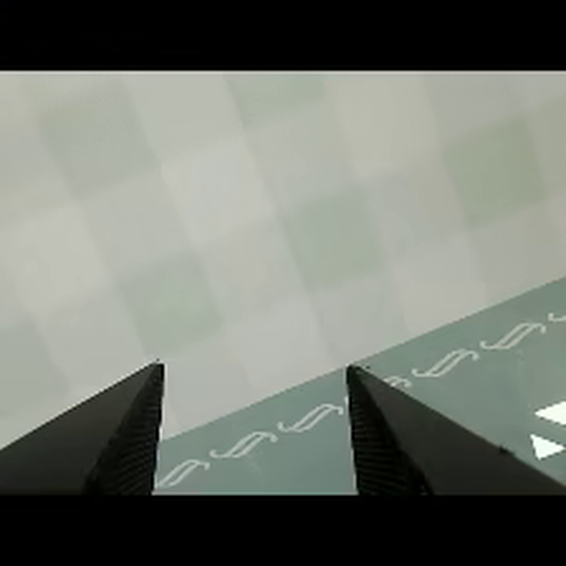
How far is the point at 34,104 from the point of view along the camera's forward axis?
0.248m

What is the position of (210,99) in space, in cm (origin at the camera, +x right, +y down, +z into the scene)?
(-2.2, -8.1, 25.3)

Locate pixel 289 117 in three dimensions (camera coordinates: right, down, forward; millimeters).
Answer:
(11, -74, 257)

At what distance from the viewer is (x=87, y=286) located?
0.266 m

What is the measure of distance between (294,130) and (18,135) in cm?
11.4

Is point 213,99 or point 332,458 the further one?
point 332,458

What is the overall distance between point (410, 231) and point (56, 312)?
0.161 m

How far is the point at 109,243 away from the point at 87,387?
2.65 inches

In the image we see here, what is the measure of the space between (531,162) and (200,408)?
0.186 m

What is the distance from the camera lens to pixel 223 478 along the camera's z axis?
11.47 inches

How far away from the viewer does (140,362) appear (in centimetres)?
27.5

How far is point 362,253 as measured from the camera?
272 mm

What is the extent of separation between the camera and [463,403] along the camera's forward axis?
0.293 meters

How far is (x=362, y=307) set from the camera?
0.912ft

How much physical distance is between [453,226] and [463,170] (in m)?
0.025

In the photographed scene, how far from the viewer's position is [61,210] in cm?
25.8

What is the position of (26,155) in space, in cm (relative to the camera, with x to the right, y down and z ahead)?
(-9.9, -5.7, 25.2)

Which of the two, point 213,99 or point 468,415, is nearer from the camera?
point 213,99

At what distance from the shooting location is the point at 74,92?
9.78 inches

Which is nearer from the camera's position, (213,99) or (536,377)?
(213,99)

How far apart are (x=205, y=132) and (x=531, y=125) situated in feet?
0.468
